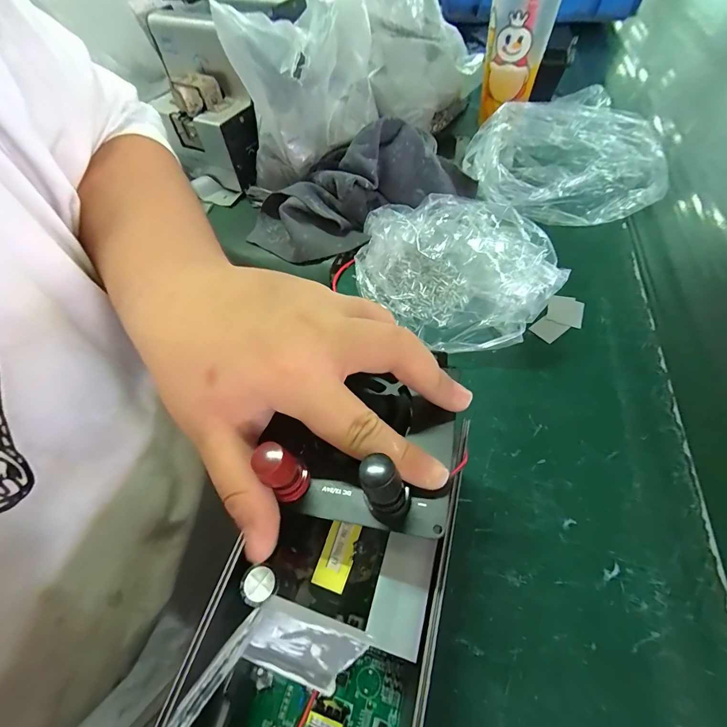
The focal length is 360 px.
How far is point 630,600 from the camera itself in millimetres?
204

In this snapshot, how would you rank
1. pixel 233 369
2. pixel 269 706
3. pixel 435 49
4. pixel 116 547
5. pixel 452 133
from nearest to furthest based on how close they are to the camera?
1. pixel 233 369
2. pixel 269 706
3. pixel 116 547
4. pixel 435 49
5. pixel 452 133

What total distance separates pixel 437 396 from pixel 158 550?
0.199 metres

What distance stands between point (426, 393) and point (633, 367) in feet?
0.732

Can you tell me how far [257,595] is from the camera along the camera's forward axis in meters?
0.161

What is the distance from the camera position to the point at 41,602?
6.86 inches

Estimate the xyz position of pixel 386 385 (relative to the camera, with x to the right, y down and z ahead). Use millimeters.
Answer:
(12, 12, 193)

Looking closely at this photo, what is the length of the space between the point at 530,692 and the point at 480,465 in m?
0.118

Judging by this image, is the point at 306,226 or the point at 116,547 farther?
the point at 306,226

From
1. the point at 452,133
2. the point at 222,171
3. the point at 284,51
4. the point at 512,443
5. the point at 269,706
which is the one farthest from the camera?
the point at 452,133

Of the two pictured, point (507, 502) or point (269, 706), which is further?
point (507, 502)

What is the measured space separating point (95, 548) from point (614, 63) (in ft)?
3.516

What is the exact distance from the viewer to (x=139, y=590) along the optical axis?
0.212 metres

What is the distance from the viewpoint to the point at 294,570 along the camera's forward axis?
0.208 metres

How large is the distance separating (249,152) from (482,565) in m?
0.471

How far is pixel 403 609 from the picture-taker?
0.158 m

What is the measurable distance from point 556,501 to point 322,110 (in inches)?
16.13

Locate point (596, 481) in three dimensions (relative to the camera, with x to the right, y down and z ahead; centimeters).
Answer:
(15.6, 7.9, 24.2)

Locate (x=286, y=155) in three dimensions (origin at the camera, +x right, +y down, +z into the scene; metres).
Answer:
(-0.082, -0.223, 0.385)

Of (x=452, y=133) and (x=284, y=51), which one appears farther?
(x=452, y=133)

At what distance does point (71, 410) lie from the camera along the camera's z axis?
18.2 cm

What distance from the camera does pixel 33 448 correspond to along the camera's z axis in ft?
0.554

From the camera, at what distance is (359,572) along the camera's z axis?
0.572ft
